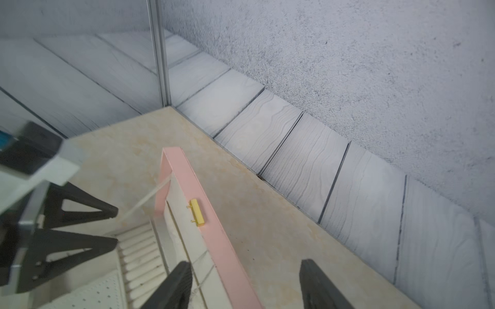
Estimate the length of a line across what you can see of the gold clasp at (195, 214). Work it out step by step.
Actual span ≈ 3.2 cm
Endpoints: (190, 200), (199, 226)
Span in pixels = √((199 − 190)² + (226 − 200)²) = 28 px
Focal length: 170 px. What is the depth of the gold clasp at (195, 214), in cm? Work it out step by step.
Distance = focal length × actual span ÷ span in pixels = 170 × 3.2 ÷ 28 = 19.4 cm
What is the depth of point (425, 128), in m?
0.42
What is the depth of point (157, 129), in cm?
60.5
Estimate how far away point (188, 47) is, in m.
0.60
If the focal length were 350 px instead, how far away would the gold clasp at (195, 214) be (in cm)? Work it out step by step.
Distance = focal length × actual span ÷ span in pixels = 350 × 3.2 ÷ 28 = 40.0 cm
